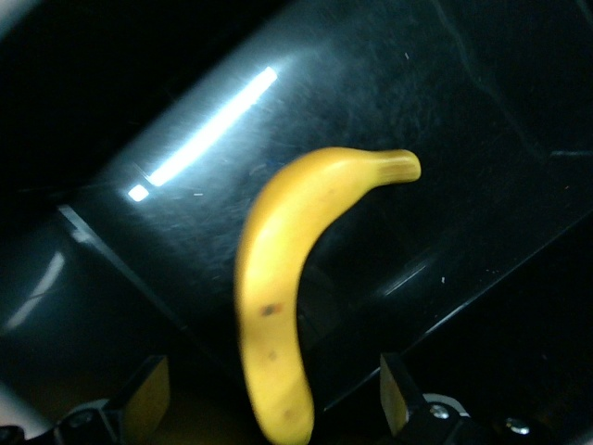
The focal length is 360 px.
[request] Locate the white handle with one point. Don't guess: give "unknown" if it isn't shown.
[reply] unknown
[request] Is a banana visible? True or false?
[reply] true
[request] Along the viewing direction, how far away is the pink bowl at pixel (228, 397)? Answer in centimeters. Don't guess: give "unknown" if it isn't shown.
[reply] unknown
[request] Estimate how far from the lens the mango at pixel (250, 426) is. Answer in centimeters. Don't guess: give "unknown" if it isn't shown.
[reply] unknown
